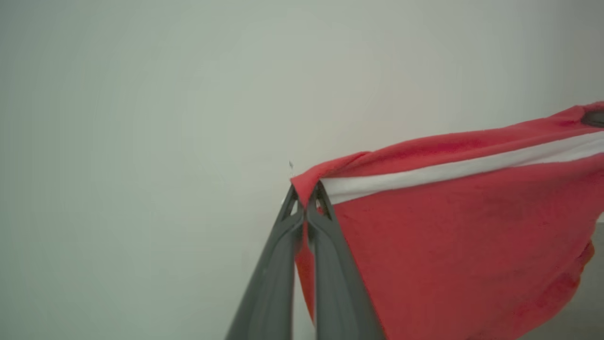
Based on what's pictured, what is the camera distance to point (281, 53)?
0.948 ft

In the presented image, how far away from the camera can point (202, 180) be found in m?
0.238

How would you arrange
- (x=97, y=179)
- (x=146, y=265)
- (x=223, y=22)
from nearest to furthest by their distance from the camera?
1. (x=97, y=179)
2. (x=146, y=265)
3. (x=223, y=22)

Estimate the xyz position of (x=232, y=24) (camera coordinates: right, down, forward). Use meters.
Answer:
(-0.084, -0.191, 0.275)

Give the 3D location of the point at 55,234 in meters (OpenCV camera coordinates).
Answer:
(-0.223, 0.050, 0.195)

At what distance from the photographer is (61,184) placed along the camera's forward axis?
19.3 cm

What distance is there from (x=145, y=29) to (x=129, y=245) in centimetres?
24.7

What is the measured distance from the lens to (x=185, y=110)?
0.785ft

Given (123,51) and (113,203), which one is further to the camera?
(123,51)

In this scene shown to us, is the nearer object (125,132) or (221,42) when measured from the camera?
(125,132)

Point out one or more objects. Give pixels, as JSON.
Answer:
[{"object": "garment", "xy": [453, 236]}]

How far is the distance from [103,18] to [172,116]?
0.532 feet

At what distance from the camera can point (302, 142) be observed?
31.5cm

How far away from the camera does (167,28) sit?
265 millimetres

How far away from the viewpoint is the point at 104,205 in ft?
0.678

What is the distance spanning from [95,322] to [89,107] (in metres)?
0.224

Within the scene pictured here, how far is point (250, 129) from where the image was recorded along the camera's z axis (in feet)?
0.881
